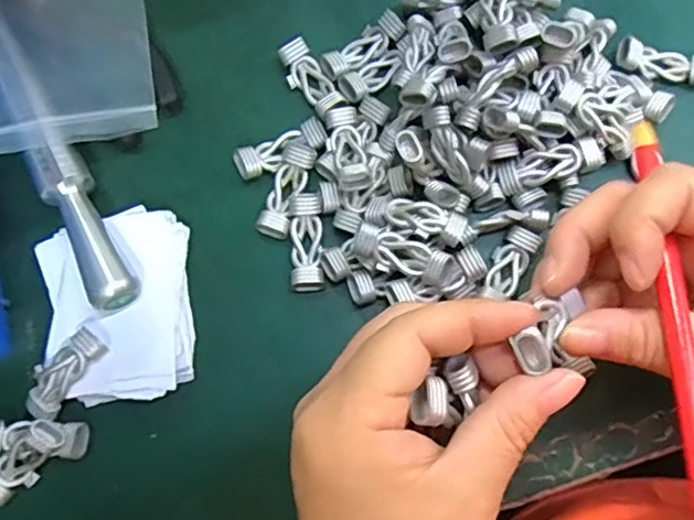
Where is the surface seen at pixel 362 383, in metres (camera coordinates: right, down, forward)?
(0.005, 0.036, 0.181)

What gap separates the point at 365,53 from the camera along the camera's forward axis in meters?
0.315

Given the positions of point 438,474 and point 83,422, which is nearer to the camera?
point 438,474

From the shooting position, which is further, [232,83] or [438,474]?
[232,83]

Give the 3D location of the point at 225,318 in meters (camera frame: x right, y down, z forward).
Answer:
(-0.057, 0.028, 0.300)

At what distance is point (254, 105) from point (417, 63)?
8.6 cm

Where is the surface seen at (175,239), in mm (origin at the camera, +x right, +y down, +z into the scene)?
(-80, -10, 300)

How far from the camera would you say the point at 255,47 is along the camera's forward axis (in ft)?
1.086

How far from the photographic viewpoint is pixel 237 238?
30.3 centimetres

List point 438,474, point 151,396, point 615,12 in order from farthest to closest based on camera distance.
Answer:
point 615,12 → point 151,396 → point 438,474

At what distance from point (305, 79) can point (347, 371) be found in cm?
17.9

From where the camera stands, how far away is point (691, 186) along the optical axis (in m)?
0.194

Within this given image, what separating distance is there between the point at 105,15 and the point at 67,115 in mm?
62

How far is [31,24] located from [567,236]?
0.280 metres

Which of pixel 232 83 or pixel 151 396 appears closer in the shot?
pixel 151 396

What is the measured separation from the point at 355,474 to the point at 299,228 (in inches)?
5.70

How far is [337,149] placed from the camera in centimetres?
29.9

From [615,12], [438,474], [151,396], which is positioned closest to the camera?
[438,474]

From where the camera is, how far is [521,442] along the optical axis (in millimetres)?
189

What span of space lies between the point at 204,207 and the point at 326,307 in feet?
0.253

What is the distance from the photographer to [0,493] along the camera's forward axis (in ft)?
0.926

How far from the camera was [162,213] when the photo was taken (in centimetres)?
30.4

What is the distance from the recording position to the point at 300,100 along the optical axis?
315mm
